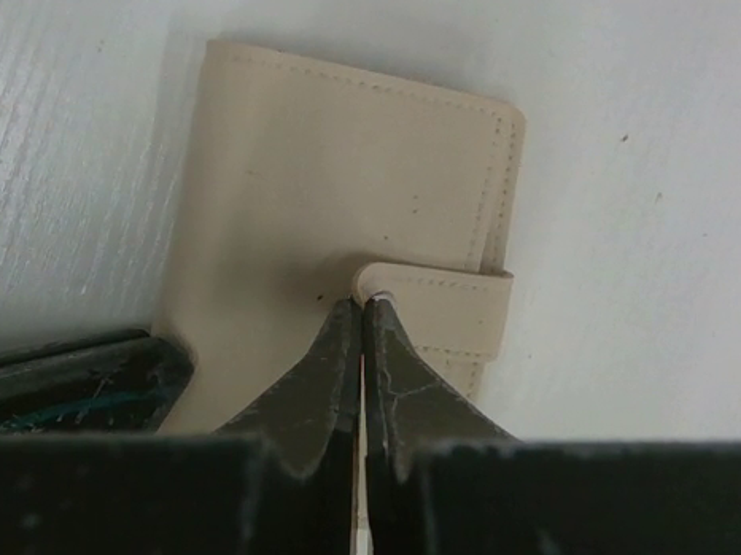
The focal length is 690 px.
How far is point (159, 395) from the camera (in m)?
0.144
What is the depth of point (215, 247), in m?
0.150
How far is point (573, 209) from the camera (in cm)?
18.7
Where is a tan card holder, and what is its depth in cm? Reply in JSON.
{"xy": [350, 164], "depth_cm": 15.2}
